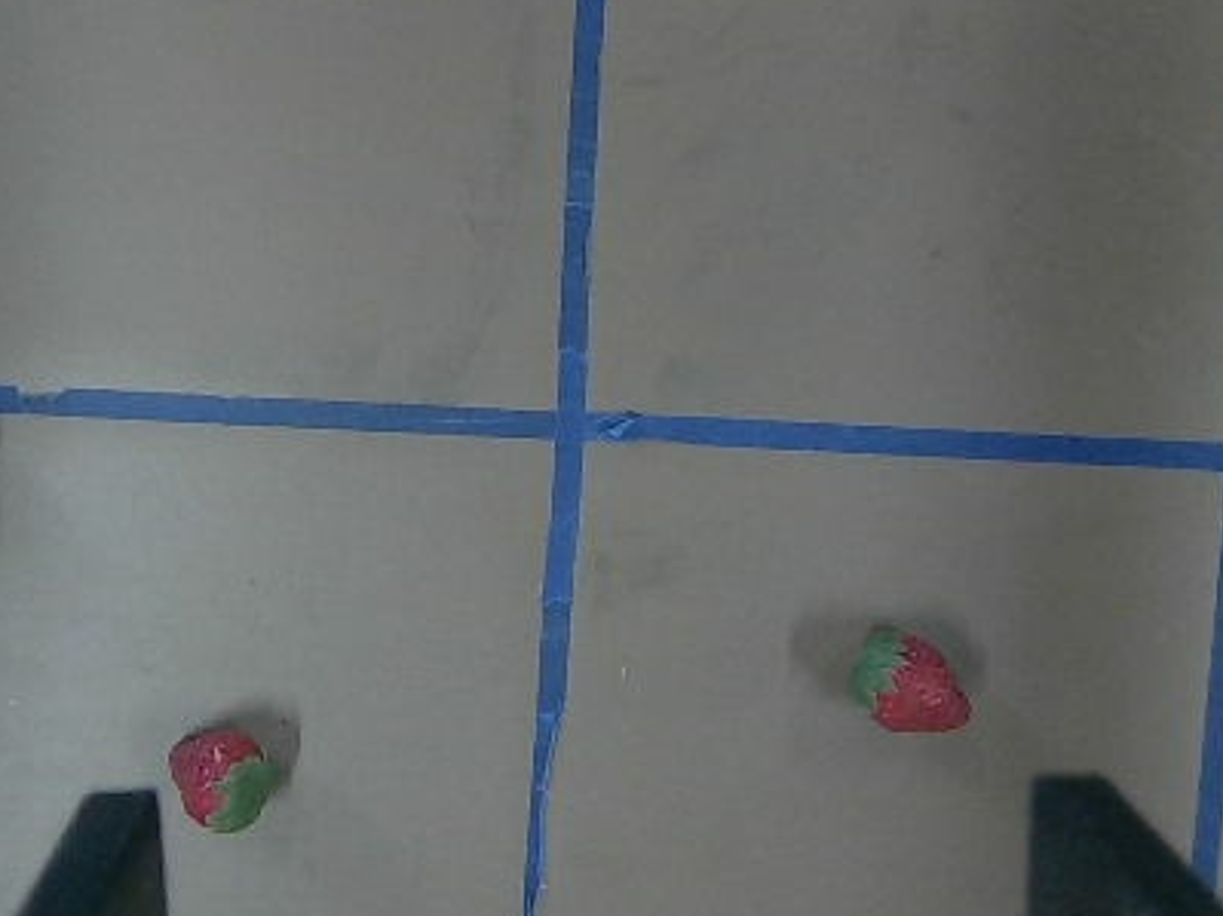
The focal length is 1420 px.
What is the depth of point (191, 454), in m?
0.488
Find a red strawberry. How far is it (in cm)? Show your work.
Pixel: (899, 681)
Edges: (876, 719), (939, 657)
Apparent size = sqrt((939 - 876)^2 + (719 - 657)^2) = 88 px
Actual size: about 2.9 cm
Depth = focal length * actual size / apparent size = 1420 * 2.9 / 88 = 46.8 cm
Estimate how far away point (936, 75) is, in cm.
48.6
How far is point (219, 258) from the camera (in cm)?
48.4
